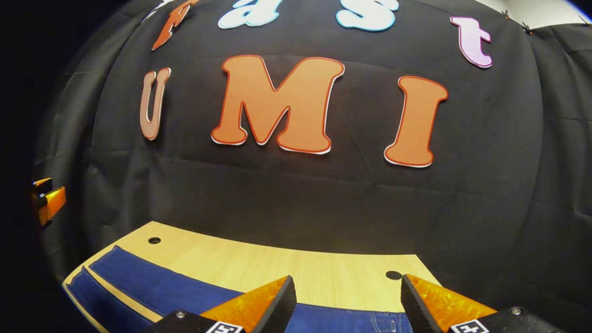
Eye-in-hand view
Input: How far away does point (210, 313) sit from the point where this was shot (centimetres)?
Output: I'd say 7.0 centimeters.
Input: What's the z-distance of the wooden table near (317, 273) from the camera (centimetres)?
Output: It's roughly 45.2 centimeters from the lens.
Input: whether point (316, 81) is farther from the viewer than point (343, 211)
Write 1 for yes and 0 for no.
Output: 0
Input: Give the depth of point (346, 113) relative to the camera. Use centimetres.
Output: Looks like 43.5 centimeters.
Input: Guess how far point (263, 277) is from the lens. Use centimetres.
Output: Its depth is about 42.2 centimeters.
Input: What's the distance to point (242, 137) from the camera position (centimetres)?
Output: Roughly 48.8 centimeters.
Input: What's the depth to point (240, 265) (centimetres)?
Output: That's 46.6 centimeters.
